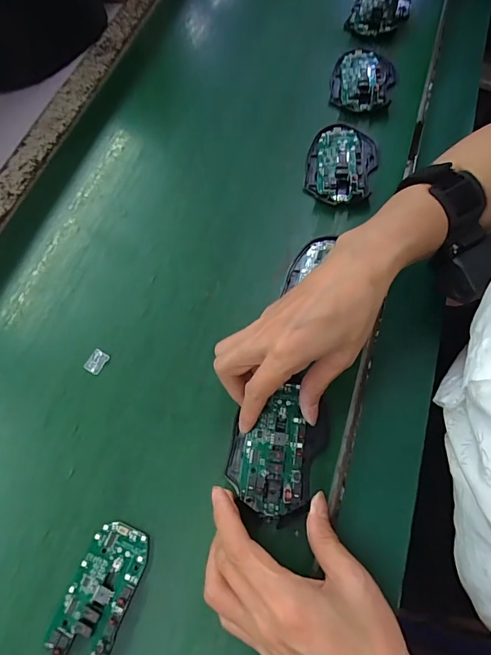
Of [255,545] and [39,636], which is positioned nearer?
[255,545]

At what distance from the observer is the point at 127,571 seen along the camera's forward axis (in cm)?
28.9

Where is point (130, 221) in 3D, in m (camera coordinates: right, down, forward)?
(-0.123, -0.114, 0.429)

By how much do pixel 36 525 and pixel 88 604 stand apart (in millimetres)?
71

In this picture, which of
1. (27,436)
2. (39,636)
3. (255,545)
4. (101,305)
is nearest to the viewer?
(255,545)

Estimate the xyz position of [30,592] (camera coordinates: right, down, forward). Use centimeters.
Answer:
(-15.7, 19.3, 29.1)

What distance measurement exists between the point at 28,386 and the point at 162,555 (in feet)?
0.61

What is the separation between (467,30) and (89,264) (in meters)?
0.53

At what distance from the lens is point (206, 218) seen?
43.9 cm

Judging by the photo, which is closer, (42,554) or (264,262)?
(42,554)

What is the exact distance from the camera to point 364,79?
472 millimetres

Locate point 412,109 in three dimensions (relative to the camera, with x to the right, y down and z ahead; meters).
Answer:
(0.191, -0.250, 0.460)

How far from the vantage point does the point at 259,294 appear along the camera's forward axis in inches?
14.89

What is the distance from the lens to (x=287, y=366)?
263 mm

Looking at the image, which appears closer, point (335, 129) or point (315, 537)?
point (315, 537)

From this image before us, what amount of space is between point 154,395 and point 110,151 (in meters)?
0.30

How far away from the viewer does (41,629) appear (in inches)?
11.05

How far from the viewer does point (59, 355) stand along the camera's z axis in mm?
365

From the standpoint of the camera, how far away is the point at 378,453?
0.32 meters

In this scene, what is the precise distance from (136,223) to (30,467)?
25.4cm

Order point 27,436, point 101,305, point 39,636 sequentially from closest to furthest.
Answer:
point 39,636
point 27,436
point 101,305

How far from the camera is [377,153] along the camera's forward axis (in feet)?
1.42

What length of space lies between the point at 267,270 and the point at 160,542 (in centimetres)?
24.9
